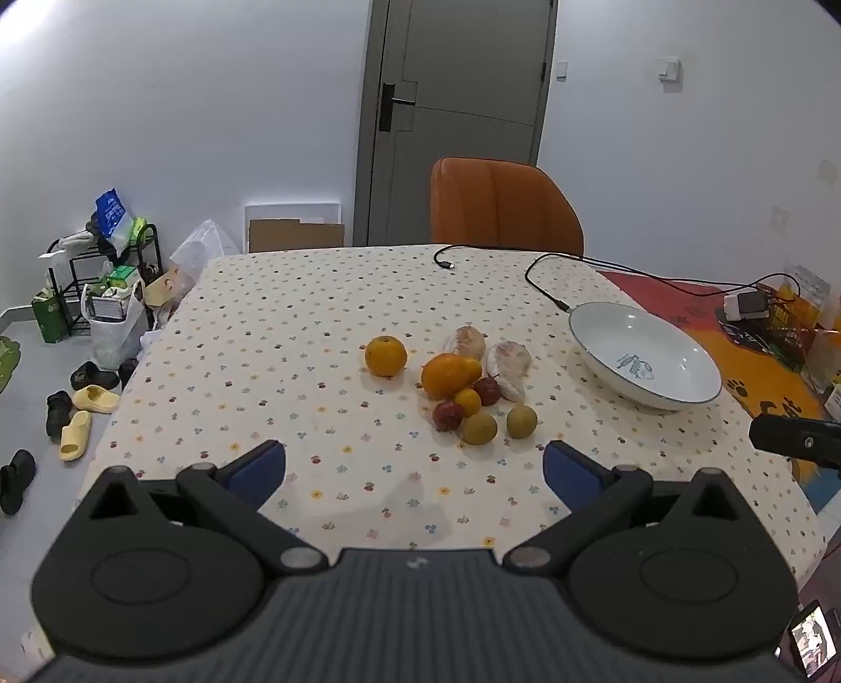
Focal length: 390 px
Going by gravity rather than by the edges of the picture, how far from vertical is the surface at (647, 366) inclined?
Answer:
88°.
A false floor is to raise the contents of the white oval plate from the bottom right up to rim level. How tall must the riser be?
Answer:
3 cm.
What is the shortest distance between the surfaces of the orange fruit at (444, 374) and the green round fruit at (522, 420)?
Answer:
5 cm.
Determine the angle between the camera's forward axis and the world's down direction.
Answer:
58°.
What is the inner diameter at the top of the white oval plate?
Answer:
20 cm.
